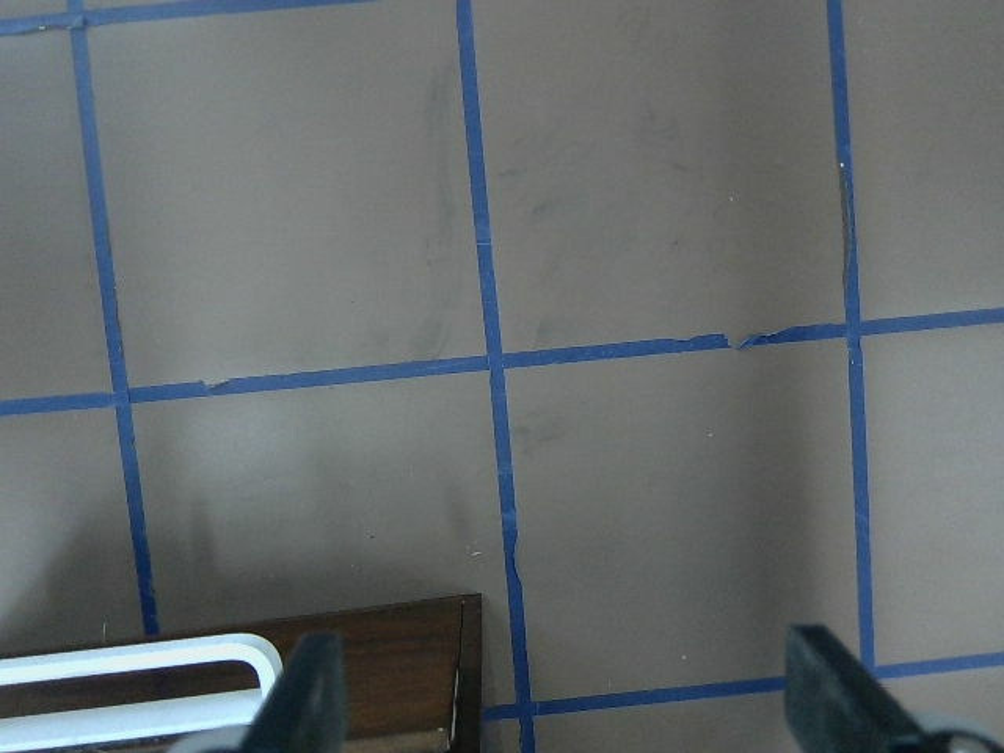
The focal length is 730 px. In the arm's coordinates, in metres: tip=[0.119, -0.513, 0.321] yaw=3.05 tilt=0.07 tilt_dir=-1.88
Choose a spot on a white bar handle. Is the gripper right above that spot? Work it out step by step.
White bar handle: pixel (221, 709)
Where the gripper would land: (518, 451)
Gap right in the image ≈ -0.139 m
Gap up in the image ≈ -0.094 m
Image right, in the arm's axes = (cos(yaw), sin(yaw)) = (cos(3.05), sin(3.05)) = (-0.996, 0.091)
Image up, in the arm's axes = (-sin(yaw), cos(yaw)) = (-0.091, -0.996)
Move = gap right · image right + gap up · image up = -0.139 · (-0.996, 0.091) + (-0.094) · (-0.091, -0.996) = (0.147, 0.081) m
Goal = tip + move = (0.119, -0.513) + (0.147, 0.081) = (0.266, -0.432) m
Length of the move = √(0.147² + 0.081²) = 0.168 m
Lined up (within 0.02 m)? 0.168 ≥ 0.02, so no
